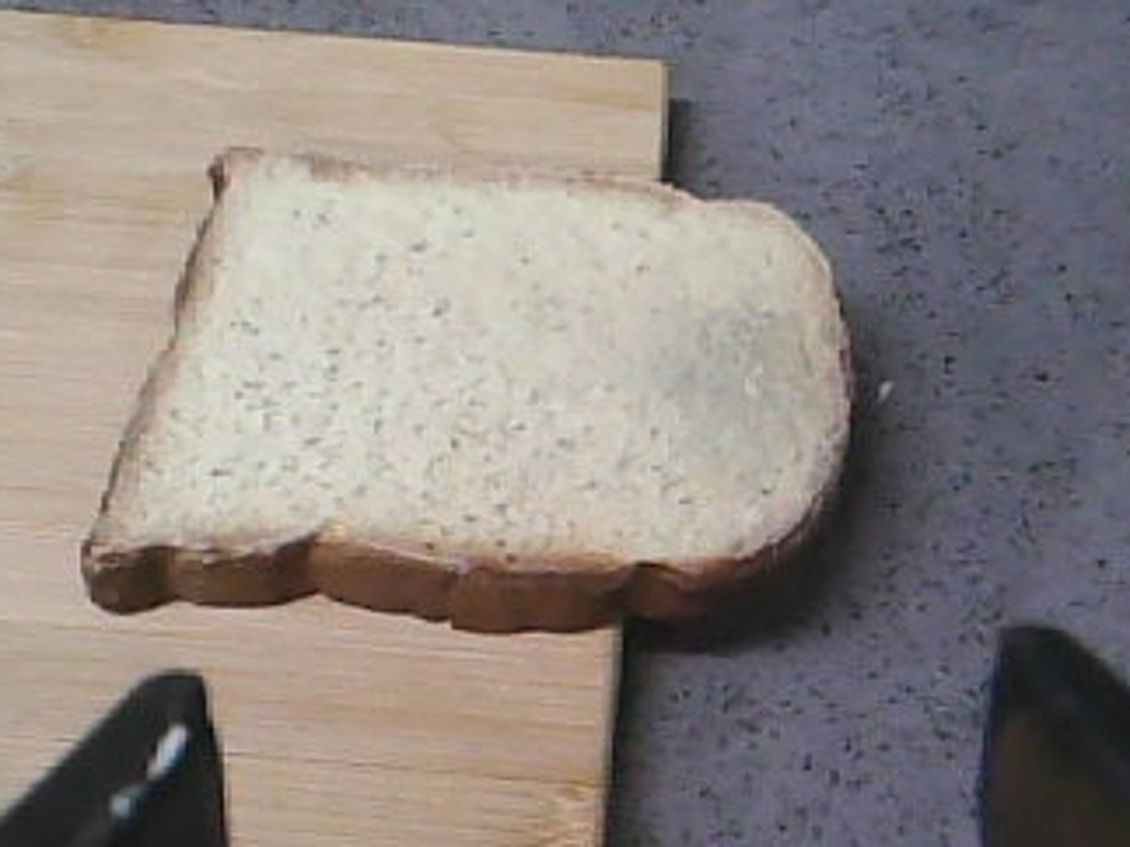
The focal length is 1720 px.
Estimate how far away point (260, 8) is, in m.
0.465
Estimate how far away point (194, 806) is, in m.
0.101
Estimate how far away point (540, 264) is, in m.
0.356
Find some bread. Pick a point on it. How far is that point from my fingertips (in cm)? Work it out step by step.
Where the fingertips would meet: at (627, 782), depth ≈ 11.7 cm
Bread: at (474, 400), depth ≈ 33.2 cm
Forward = object depth - fingertip depth = 33.2 - 11.7 = 21.5 cm
Right of the fingertips ≈ -2.4 cm
Down from the fingertips ≈ -1.4 cm
Total distance = √(forward² + right² + down²) = √(21.5² + (-2.4)² + (-1.4)²) = 21.7 cm
